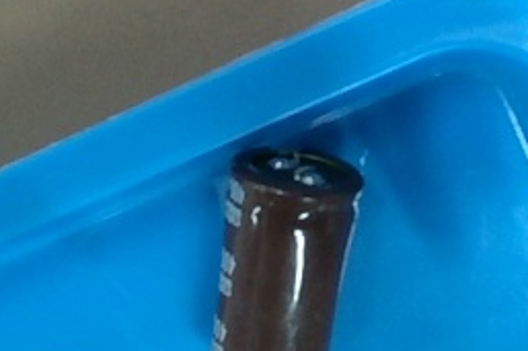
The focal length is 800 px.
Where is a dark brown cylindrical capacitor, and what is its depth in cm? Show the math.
Location: (290, 208)
Endpoints: (221, 284), (334, 304)
Apparent size = sqrt((334 - 221)**2 + (304 - 284)**2) = 115 px
Actual size ~ 2.5 cm
Distance from the camera = focal length * actual size / apparent size = 800 * 2.5 / 115 = 17.4 cm
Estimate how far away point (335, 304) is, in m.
0.179
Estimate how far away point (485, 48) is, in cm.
15.2
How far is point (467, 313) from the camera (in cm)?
20.0
